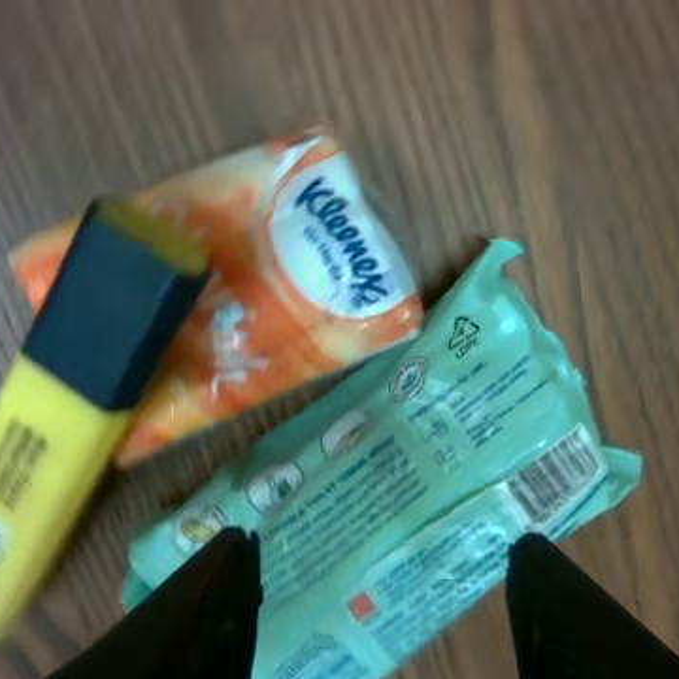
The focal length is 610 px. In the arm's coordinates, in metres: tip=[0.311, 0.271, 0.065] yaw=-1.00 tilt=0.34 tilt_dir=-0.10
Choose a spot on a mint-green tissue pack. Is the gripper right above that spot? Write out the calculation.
Mint-green tissue pack: pixel (442, 459)
Where the gripper would land: (345, 458)
Gap right in the picture ≈ 0.024 m
Gap up in the picture ≈ -0.003 m
Picture right, in the arm's axes = (cos(yaw), sin(yaw)) = (cos(-1.00), sin(-1.00)) = (0.540, -0.841)
Picture up, in the arm's axes = (-sin(yaw), cos(yaw)) = (0.841, 0.540)
Move = gap right · picture right + gap up · picture up = 0.024 · (0.540, -0.841) + (-0.003) · (0.841, 0.540) = (0.010, -0.022) m
New position = tip + move = (0.311, 0.271) + (0.010, -0.022) = (0.321, 0.249) m
Distance to move = √(0.010² + (-0.022)²) = 0.024 m
Lined up (within 0.02 m)? 0.024 ≥ 0.02, so no
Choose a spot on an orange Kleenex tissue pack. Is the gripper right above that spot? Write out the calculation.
Orange Kleenex tissue pack: pixel (308, 302)
Where the gripper would land: (345, 458)
Gap right in the picture ≈ -0.007 m
Gap up in the picture ≈ 0.035 m
Picture right, in the arm's axes = (cos(yaw), sin(yaw)) = (cos(-1.00), sin(-1.00)) = (0.540, -0.841)
Picture up, in the arm's axes = (-sin(yaw), cos(yaw)) = (0.841, 0.540)
Move = gap right · picture right + gap up · picture up = -0.007 · (0.540, -0.841) + 0.035 · (0.841, 0.540) = (0.026, 0.025) m
New position = tip + move = (0.311, 0.271) + (0.026, 0.025) = (0.337, 0.296) m
Distance to move = √(0.026² + 0.025²) = 0.036 m
Lined up (within 0.02 m)? 0.036 ≥ 0.02, so no
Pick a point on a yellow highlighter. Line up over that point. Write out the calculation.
Yellow highlighter: pixel (132, 272)
Where the gripper would land: (345, 458)
Gap right in the picture ≈ -0.040 m
Gap up in the picture ≈ 0.043 m
Picture right, in the arm's axes = (cos(yaw), sin(yaw)) = (cos(-1.00), sin(-1.00)) = (0.540, -0.841)
Picture up, in the arm's axes = (-sin(yaw), cos(yaw)) = (0.841, 0.540)
Move = gap right · picture right + gap up · picture up = -0.040 · (0.540, -0.841) + 0.043 · (0.841, 0.540) = (0.015, 0.057) m
New position = tip + move = (0.311, 0.271) + (0.015, 0.057) = (0.326, 0.328) m
Distance to move = √(0.015² + 0.057²) = 0.059 m
Lined up already (within 0.02 m)? 0.059 ≥ 0.02, so no
